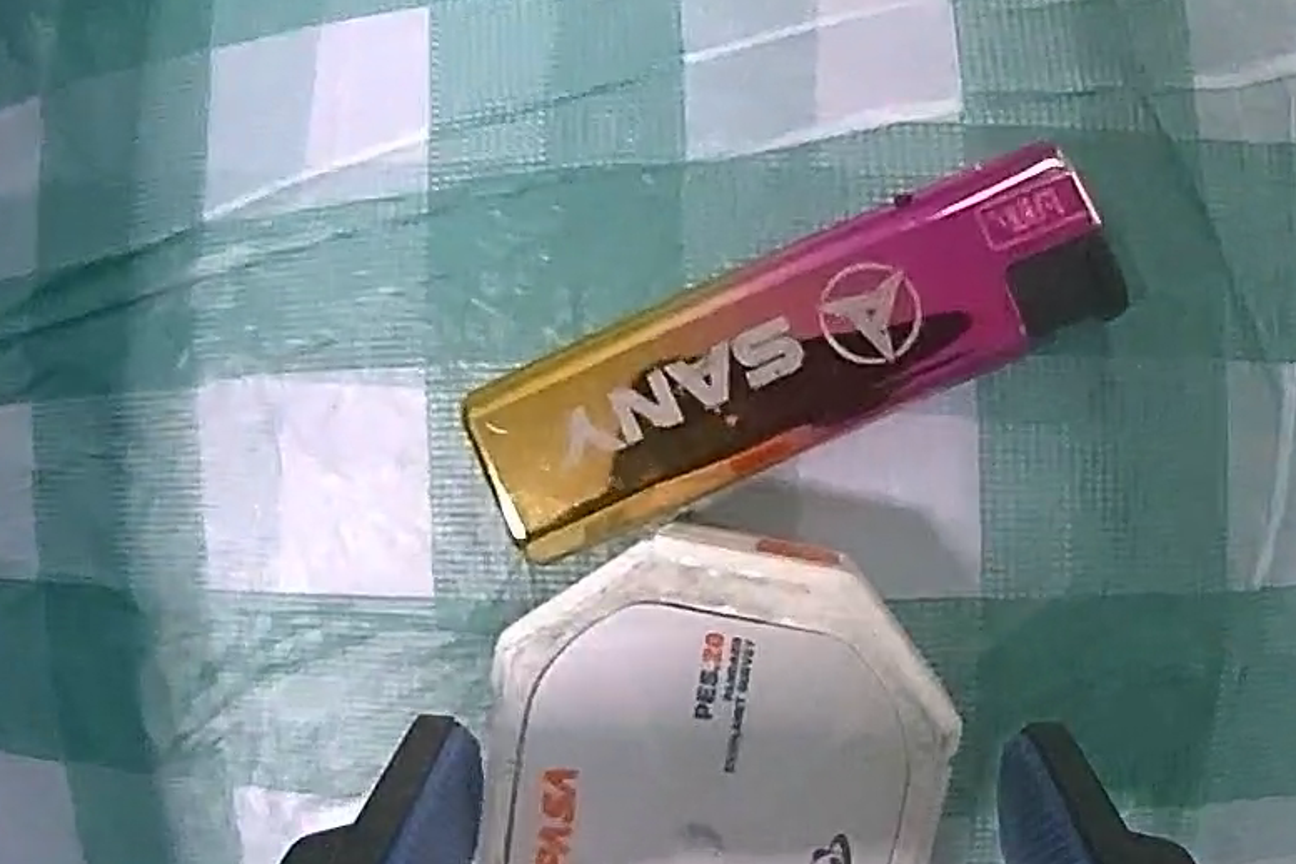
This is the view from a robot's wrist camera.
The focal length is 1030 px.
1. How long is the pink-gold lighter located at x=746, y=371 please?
7.8cm
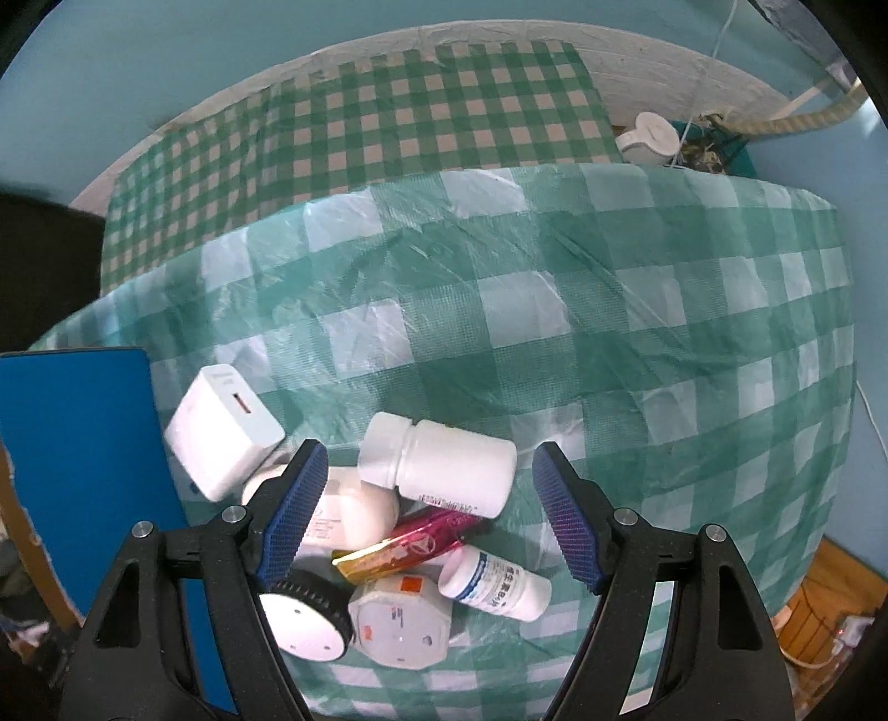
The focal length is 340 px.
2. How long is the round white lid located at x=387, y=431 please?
2.8cm
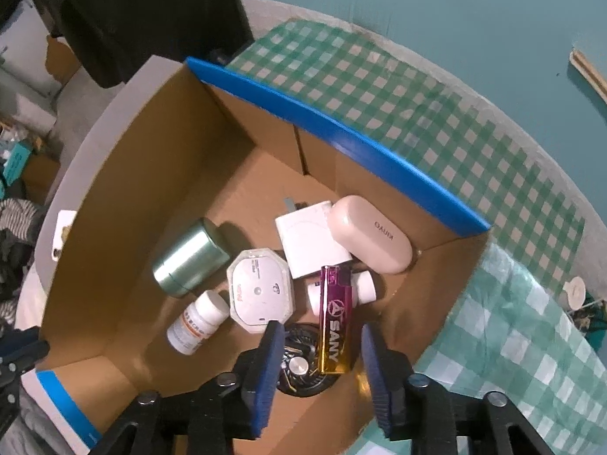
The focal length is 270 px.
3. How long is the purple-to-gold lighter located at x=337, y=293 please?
7.9cm
